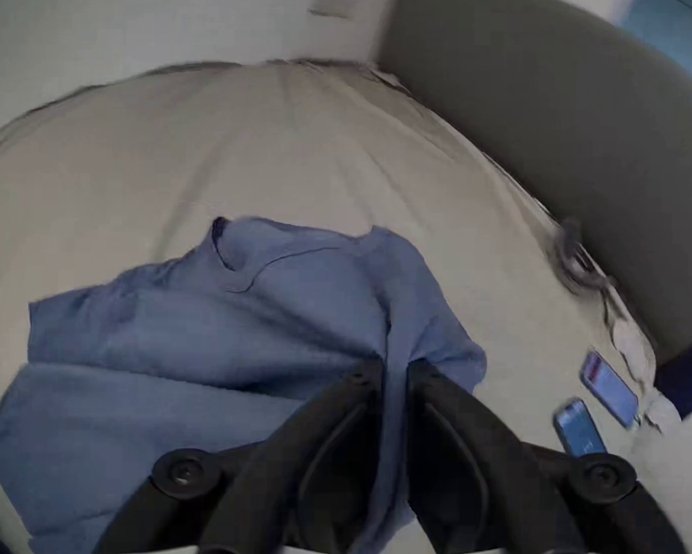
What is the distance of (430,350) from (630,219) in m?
0.629

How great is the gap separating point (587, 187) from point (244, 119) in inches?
31.71

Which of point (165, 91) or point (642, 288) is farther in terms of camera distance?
point (165, 91)

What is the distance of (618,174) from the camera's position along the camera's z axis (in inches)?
14.85

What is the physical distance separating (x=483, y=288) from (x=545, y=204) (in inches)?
15.02

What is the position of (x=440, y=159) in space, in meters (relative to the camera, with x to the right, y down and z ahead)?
(0.219, -0.276, 0.605)

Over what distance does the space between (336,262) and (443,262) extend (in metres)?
0.317

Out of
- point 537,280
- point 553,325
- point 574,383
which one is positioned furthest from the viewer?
point 537,280

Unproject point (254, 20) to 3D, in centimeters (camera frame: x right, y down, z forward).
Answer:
(-37.4, -86.5, 69.6)

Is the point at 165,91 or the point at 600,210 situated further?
the point at 165,91

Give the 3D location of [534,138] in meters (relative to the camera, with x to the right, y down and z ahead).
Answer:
(0.454, -0.333, 0.530)

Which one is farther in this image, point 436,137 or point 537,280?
point 436,137

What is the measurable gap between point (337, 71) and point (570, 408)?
117.1 cm

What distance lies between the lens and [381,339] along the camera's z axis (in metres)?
0.125

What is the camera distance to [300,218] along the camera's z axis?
42.6 cm

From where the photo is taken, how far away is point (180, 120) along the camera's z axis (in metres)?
0.529

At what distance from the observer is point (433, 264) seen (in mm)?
418

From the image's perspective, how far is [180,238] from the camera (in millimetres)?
365

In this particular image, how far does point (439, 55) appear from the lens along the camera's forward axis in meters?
0.681

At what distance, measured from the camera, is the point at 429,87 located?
76.9 cm

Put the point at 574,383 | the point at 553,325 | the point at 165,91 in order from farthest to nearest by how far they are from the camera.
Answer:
1. the point at 165,91
2. the point at 553,325
3. the point at 574,383

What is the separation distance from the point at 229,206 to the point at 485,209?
1.578 feet

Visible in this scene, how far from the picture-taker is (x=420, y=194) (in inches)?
20.13
